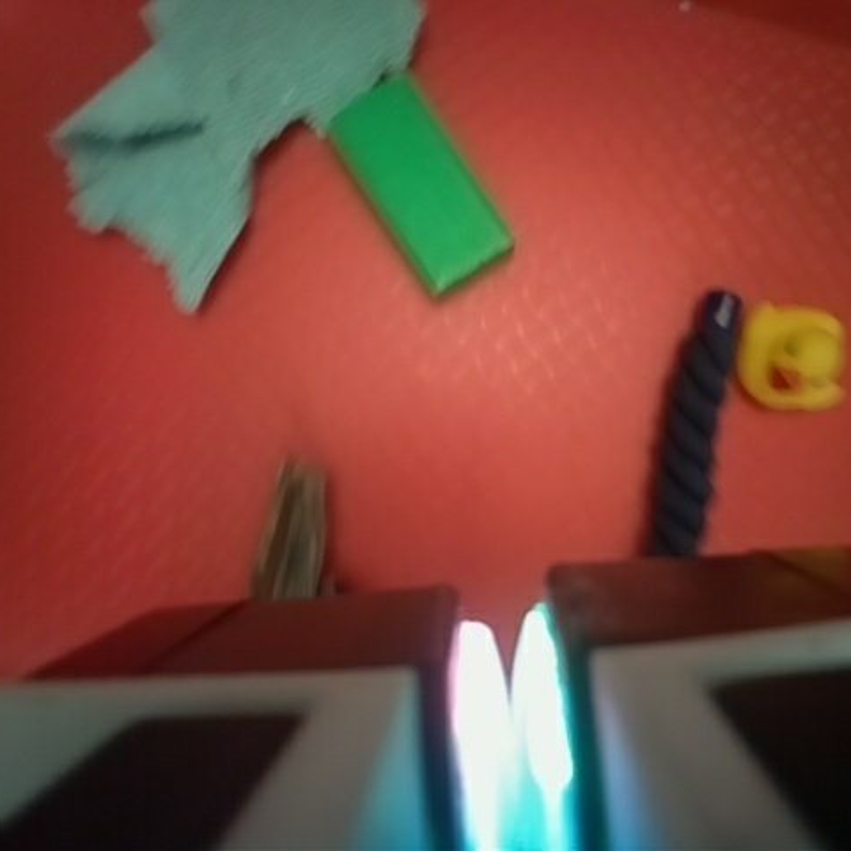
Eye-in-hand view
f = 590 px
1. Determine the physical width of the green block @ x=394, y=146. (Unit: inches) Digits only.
1
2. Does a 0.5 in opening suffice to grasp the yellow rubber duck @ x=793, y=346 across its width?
no
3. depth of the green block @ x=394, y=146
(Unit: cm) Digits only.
17
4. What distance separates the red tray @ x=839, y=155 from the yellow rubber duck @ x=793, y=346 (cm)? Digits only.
7
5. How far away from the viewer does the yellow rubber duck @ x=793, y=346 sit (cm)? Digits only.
18
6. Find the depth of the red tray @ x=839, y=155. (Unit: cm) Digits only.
19
